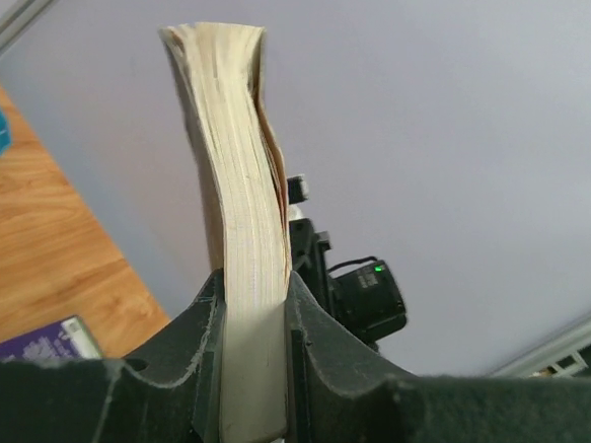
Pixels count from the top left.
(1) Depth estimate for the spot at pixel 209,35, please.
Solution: 5.4 inches
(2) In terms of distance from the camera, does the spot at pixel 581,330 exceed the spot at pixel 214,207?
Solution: yes
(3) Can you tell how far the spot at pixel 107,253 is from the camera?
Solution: 28.2 inches
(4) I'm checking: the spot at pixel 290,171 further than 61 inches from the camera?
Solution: no
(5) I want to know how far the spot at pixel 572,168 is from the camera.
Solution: 29.1 inches
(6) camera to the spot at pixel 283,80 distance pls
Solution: 29.4 inches
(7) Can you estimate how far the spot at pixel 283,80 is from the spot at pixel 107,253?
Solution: 16.5 inches
